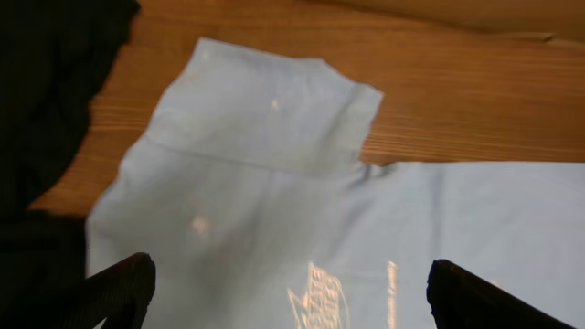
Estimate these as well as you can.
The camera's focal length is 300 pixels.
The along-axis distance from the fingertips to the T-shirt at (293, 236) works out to 16.6 cm.
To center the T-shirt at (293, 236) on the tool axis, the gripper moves 0.1 cm to the right and 12.3 cm down.
